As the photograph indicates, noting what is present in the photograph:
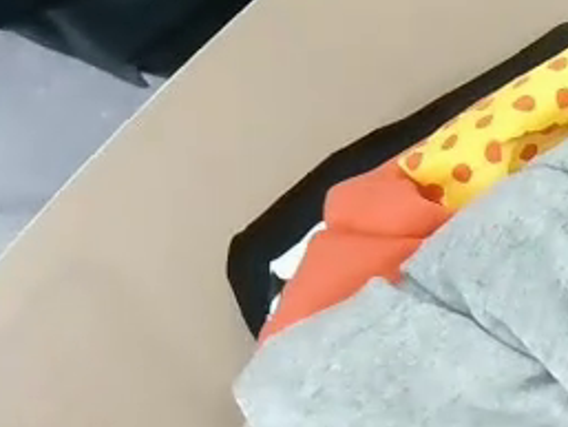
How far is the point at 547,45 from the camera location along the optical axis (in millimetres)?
316

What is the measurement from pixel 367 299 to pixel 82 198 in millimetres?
258

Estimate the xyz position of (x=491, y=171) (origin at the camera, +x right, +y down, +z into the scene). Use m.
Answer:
(0.059, -0.012, 0.225)

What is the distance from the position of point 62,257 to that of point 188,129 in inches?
3.79

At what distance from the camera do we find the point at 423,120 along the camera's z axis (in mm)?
331

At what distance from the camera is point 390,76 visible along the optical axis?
1.234ft

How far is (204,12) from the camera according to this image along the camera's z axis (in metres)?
0.639

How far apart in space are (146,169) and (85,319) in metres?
0.084

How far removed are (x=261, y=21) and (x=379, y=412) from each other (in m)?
0.257

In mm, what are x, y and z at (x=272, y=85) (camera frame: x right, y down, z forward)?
(-6, -63, 392)

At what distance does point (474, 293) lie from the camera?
18.2cm

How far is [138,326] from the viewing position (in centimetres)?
40.1

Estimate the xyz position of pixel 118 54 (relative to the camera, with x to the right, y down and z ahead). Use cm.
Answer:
(-13.7, -12.7, 63.6)

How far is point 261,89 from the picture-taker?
15.50 inches

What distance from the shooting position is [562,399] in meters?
0.177

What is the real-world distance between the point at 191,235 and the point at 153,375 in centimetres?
7.2

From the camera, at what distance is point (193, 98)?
15.89 inches

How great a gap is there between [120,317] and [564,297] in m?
0.275
